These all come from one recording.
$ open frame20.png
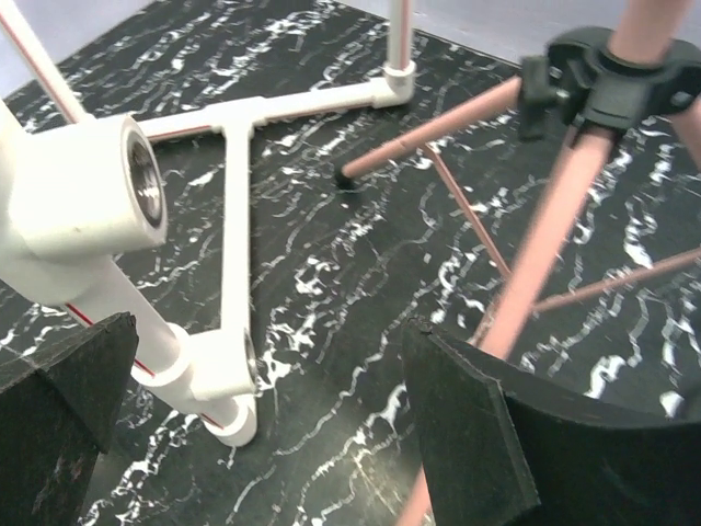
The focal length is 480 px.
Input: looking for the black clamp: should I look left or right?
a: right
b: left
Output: a: right
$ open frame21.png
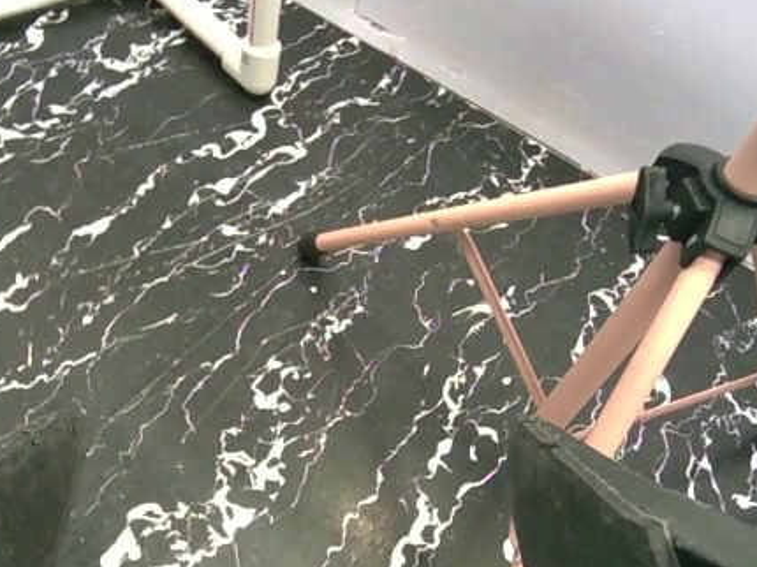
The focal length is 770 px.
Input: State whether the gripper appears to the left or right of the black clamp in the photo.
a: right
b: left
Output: b: left
